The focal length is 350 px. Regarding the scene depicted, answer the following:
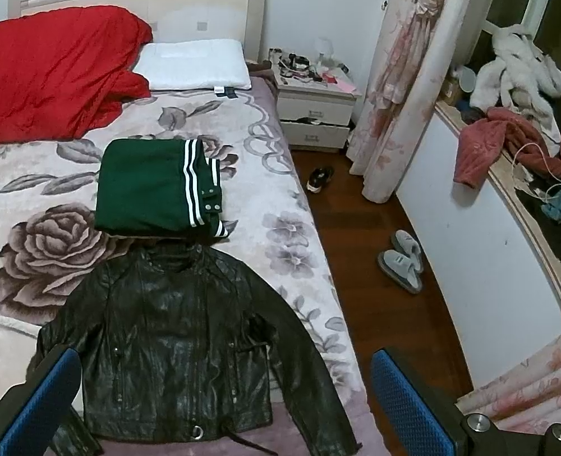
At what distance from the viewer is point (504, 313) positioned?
111.0 cm

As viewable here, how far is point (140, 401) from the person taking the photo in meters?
0.61

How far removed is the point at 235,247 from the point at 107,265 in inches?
13.73

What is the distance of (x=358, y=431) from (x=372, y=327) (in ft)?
2.48

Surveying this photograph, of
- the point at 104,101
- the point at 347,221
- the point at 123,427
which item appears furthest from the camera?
the point at 347,221

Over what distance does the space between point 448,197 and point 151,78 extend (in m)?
1.45

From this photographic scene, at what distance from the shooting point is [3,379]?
1.835 feet

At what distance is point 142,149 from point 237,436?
2.543ft

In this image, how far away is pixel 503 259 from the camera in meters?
1.13

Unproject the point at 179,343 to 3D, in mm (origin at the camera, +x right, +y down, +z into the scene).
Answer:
(-215, 250, 703)

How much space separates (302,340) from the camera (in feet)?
2.52

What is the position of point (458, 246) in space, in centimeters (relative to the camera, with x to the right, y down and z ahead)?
(79.6, 6.8, 141.0)

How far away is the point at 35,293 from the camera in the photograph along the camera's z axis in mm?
717

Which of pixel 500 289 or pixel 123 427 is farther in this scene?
pixel 500 289

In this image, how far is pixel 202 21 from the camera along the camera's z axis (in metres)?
1.57

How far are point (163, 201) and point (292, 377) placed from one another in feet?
1.72

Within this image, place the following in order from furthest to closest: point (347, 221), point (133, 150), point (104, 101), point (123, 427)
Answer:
1. point (347, 221)
2. point (104, 101)
3. point (133, 150)
4. point (123, 427)

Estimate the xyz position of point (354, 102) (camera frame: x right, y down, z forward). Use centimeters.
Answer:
(45.0, -72.7, 192.0)

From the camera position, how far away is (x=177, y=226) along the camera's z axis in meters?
0.83

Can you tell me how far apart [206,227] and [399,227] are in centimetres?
127.1

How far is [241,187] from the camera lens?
1122 mm

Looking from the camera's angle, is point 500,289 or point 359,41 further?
point 359,41

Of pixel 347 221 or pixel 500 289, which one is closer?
pixel 500 289
